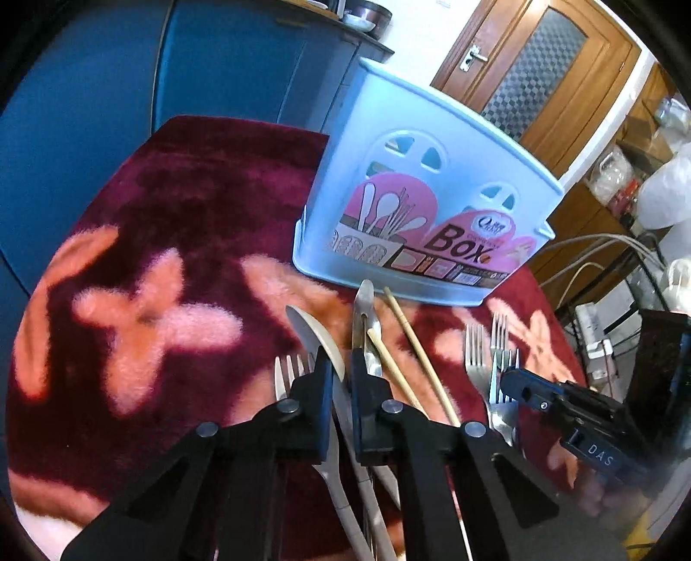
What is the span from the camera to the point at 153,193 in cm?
17.1

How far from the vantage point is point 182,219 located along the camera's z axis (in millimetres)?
168

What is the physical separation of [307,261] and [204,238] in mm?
76

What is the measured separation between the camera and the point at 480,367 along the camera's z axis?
182 mm

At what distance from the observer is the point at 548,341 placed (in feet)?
0.843

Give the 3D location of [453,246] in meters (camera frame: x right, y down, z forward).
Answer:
(0.071, -0.027, 0.162)

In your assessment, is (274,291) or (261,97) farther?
(261,97)

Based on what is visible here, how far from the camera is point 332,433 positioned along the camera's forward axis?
0.111 metres

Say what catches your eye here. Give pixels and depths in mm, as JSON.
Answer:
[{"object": "steel table knife", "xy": [311, 332], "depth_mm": 131}, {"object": "maroon flowered tablecloth", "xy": [143, 225], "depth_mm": 149}]

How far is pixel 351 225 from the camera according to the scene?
150 millimetres

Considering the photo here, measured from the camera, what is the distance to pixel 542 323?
282 millimetres

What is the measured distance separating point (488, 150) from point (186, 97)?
573mm

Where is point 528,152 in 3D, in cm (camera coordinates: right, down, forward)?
(99.2, -73.3, 103.7)

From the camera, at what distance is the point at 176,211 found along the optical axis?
0.555ft

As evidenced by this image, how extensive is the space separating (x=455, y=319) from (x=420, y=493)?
181mm

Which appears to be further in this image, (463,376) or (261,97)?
(261,97)

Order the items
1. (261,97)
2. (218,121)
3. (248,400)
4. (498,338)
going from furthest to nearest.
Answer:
(261,97) > (218,121) > (498,338) > (248,400)

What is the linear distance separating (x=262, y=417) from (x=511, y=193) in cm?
16.7
